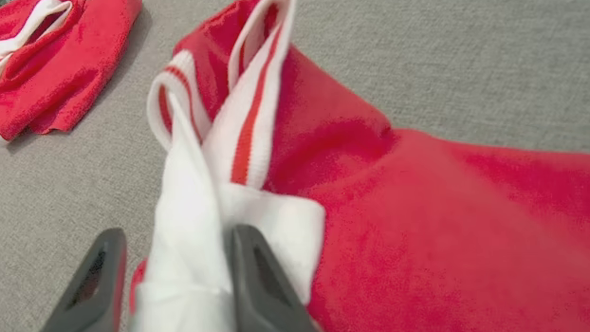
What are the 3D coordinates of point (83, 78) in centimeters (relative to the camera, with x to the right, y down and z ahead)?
(-13.9, -6.0, 29.4)

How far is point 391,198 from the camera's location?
0.464 ft

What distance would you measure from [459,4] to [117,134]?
0.18 metres

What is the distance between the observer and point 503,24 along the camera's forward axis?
0.21 metres

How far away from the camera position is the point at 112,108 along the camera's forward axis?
0.936ft

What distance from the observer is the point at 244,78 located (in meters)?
0.14

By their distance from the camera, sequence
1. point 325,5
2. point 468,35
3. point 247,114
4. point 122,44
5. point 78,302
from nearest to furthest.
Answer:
point 78,302 < point 247,114 < point 468,35 < point 325,5 < point 122,44

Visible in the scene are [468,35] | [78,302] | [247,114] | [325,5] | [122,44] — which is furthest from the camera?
[122,44]

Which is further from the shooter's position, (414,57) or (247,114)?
(414,57)

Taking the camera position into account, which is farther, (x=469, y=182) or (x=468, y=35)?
(x=468, y=35)

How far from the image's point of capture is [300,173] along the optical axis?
144 millimetres

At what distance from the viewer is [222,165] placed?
121mm

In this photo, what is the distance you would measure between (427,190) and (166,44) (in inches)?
9.05

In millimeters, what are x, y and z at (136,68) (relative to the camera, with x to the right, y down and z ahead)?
(-107, -67, 308)

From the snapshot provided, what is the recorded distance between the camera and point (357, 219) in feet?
0.45

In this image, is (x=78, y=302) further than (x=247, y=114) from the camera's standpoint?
No

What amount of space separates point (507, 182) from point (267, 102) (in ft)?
0.23

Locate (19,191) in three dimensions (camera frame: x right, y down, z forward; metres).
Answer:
(-0.176, 0.015, 0.272)

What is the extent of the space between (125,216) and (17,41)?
8.11 inches

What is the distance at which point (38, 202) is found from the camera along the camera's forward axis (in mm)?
252

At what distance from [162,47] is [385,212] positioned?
0.23 meters

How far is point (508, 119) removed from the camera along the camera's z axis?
0.572 ft

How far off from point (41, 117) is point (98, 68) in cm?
5.8
